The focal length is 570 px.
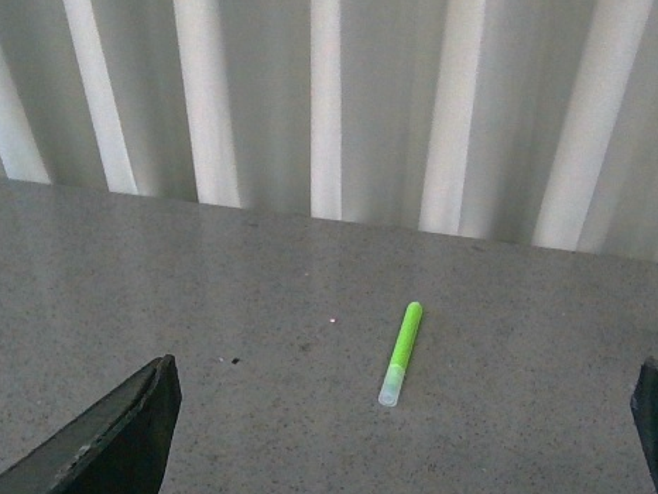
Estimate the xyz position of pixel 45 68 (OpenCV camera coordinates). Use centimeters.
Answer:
(-36.6, -23.1, 74.4)

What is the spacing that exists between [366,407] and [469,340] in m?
0.133

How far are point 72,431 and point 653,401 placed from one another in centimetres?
9.1

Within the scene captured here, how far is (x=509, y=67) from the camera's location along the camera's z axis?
0.592m

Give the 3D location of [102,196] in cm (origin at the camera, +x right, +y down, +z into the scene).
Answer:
(-31.4, -6.9, 79.3)

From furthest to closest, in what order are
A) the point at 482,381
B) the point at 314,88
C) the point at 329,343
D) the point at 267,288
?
the point at 314,88 > the point at 267,288 > the point at 329,343 > the point at 482,381

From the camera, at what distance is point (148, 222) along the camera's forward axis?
72.8 centimetres

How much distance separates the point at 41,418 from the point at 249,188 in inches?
15.71

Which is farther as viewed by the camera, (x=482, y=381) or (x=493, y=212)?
(x=493, y=212)

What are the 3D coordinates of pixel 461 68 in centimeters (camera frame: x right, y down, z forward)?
(14.0, -18.8, 59.5)

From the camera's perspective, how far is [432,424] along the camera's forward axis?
44.0 centimetres

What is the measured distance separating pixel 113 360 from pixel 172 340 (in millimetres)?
53

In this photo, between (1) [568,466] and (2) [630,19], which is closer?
(1) [568,466]

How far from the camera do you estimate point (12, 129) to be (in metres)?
0.774

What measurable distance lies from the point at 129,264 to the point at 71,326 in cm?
11.4

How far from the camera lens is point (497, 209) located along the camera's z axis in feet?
2.279

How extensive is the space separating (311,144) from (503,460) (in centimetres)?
43.1

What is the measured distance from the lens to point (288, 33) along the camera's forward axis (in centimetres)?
65.0

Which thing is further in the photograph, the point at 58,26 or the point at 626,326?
the point at 58,26

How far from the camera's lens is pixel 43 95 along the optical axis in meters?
0.761

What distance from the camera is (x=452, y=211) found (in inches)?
26.86

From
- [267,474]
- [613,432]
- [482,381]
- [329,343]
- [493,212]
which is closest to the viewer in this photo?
[267,474]

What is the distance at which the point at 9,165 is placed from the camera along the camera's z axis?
2.686 ft
